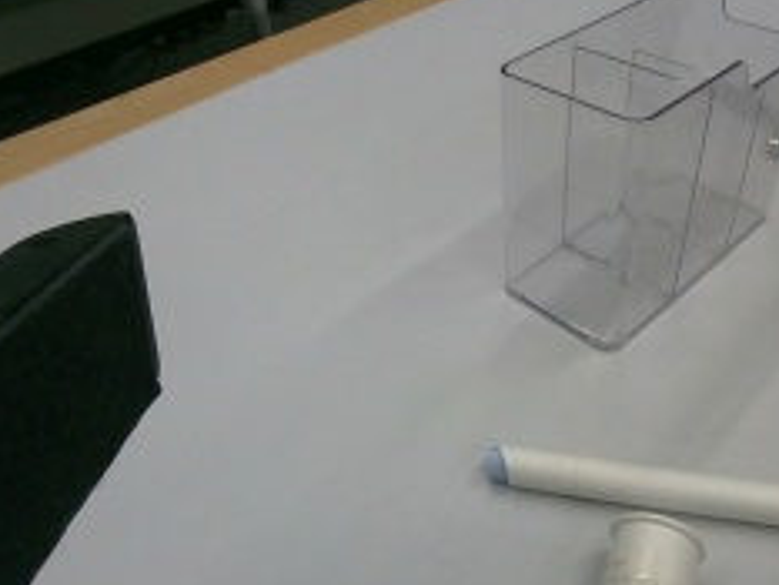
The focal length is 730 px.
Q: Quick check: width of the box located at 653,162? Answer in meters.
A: Approximately 0.148 m.
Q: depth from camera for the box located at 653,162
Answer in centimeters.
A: Approximately 23.6 cm.
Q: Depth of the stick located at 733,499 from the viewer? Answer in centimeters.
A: Approximately 22.5 cm.
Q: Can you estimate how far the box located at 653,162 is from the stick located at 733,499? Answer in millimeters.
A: Approximately 110 mm.
